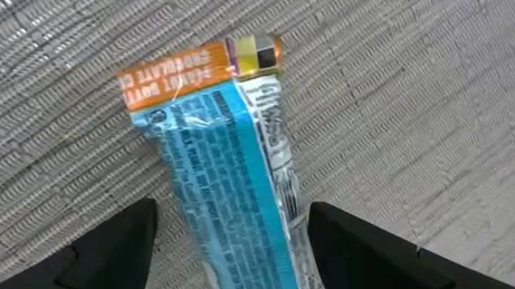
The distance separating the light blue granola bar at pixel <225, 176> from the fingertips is 26 millimetres.
